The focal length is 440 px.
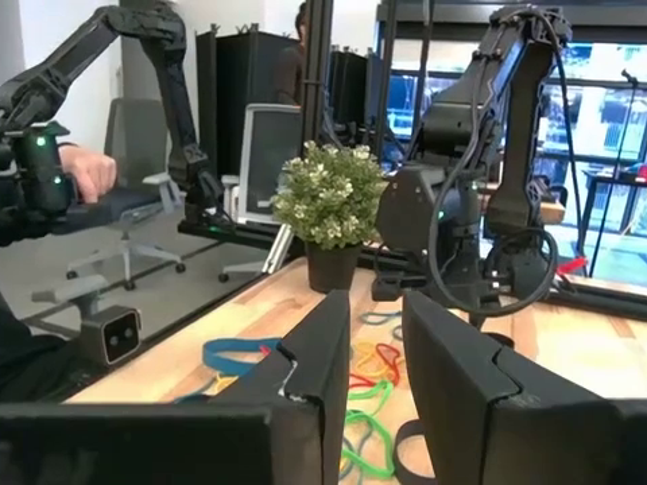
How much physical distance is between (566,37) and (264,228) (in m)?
0.61

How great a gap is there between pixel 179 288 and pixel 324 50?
2.31 meters

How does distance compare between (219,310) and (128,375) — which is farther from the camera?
(219,310)

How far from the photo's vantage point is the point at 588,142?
3.88 meters

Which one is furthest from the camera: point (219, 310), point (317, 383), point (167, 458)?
point (219, 310)

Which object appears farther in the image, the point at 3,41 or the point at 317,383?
the point at 3,41

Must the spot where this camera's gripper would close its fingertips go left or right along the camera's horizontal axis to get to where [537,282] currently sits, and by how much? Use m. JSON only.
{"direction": "right", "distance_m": 0.214}

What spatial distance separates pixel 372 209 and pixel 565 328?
317 mm

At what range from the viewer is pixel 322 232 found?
0.57 m

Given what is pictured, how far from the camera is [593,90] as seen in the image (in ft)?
12.45

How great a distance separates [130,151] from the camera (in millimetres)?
2645

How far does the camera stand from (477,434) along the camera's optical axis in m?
0.07

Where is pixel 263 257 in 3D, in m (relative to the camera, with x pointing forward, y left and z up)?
(0.856, 0.114, -0.030)

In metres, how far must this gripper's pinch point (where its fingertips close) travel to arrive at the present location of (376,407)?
0.33

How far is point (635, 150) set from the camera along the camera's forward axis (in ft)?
12.38

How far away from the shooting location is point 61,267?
8.957 ft

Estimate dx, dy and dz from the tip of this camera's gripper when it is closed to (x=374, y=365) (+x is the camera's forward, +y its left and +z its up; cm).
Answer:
(36.4, -3.9, -11.5)

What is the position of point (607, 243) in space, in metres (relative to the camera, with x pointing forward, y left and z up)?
(3.777, -2.534, -0.007)

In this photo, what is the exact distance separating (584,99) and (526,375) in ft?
15.18

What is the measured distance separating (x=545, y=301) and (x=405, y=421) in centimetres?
40.8

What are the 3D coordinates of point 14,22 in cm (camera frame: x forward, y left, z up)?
(291.3, 200.6, 143.2)

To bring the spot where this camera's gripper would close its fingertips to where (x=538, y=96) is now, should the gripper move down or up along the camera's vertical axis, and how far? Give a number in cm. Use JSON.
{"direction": "up", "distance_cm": 21.2}

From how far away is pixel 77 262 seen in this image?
2.83m

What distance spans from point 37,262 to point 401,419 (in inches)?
117.55

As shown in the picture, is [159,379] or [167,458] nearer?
[167,458]

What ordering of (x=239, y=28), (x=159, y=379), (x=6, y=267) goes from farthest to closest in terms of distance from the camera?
(x=239, y=28), (x=6, y=267), (x=159, y=379)

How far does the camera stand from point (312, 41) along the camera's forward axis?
2.354 feet
